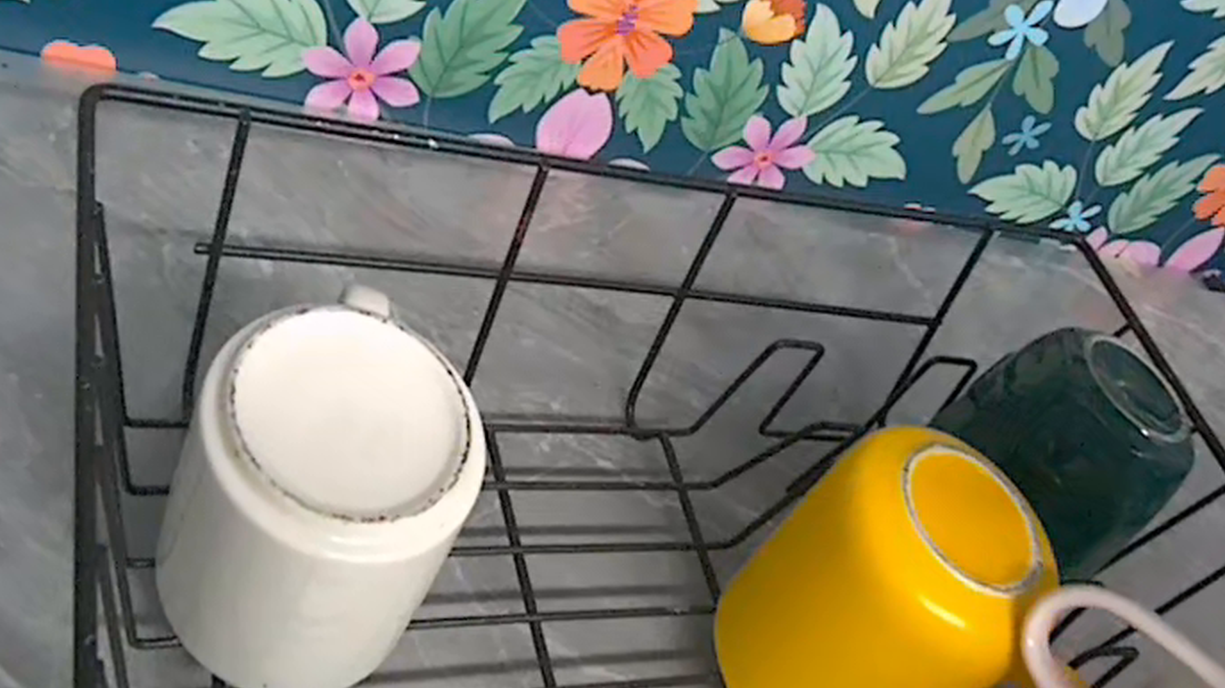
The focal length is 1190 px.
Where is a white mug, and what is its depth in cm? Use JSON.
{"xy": [330, 451], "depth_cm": 32.4}
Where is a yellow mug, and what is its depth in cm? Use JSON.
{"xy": [865, 614], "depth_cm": 37.5}
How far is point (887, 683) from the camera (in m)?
0.38
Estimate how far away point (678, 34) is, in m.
0.62
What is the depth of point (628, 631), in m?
0.45
